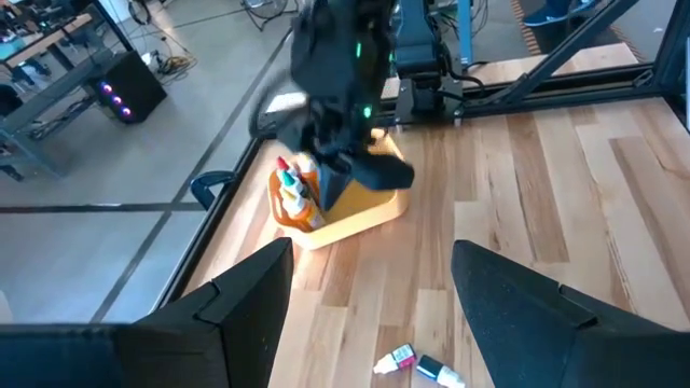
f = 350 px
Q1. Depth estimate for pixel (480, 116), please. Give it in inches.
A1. 25.0

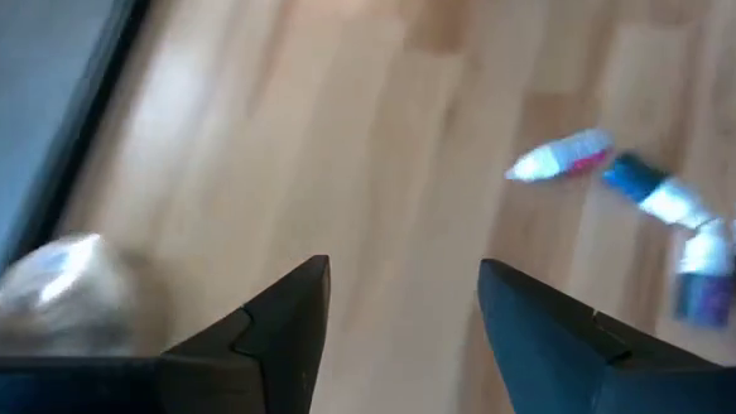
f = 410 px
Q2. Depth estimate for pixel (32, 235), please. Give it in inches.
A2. 12.3

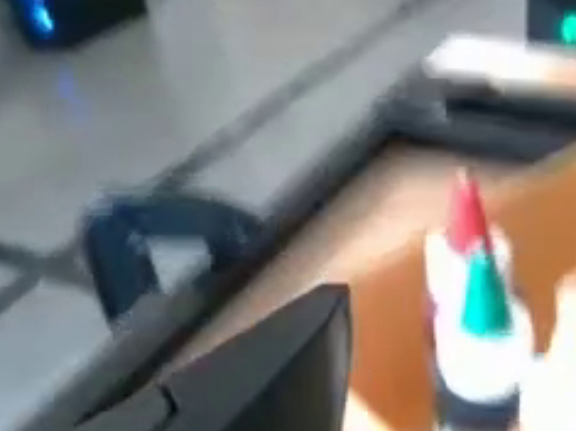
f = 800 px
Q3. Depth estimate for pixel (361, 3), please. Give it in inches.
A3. 136.7

